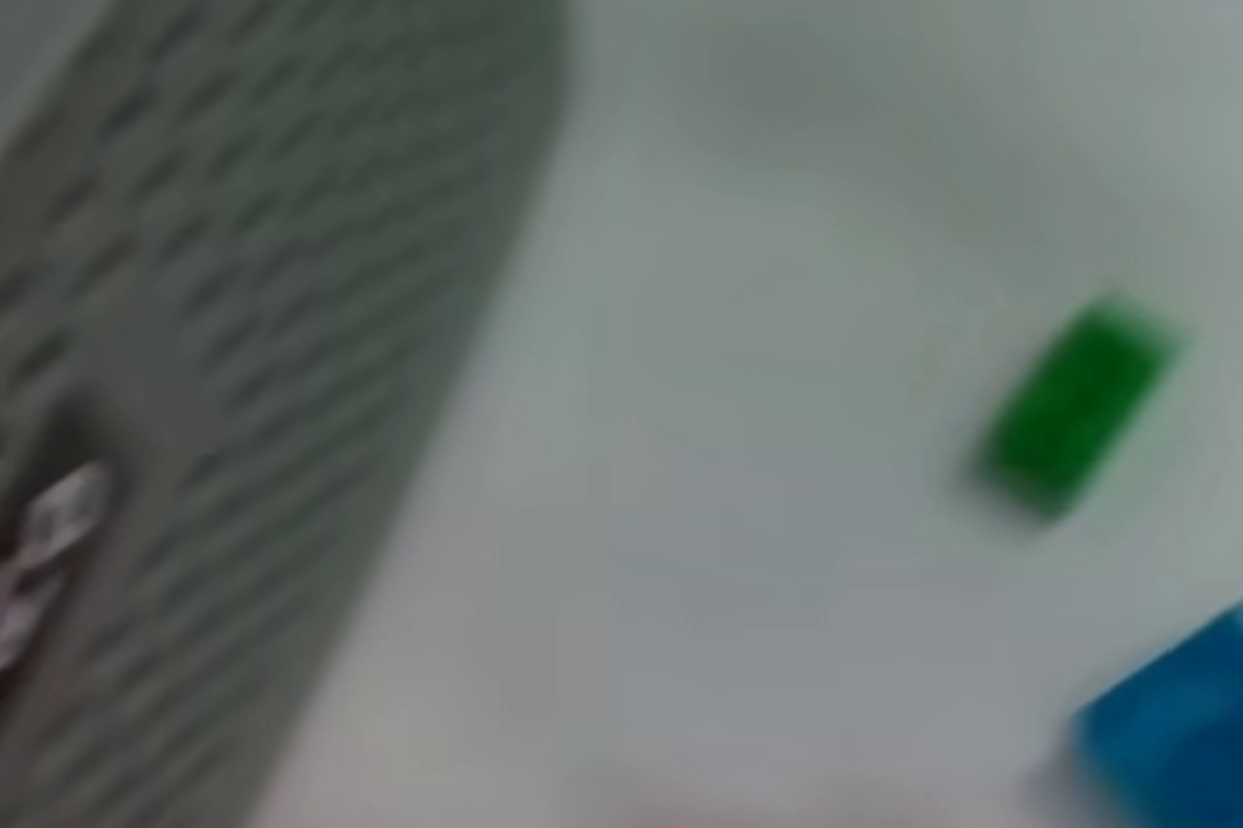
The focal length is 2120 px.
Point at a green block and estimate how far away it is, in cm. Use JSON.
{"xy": [1070, 410], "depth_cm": 31.4}
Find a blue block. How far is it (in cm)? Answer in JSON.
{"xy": [1220, 749], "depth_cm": 28.7}
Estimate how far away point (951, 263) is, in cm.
33.6
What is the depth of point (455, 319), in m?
0.30
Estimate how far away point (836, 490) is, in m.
0.31
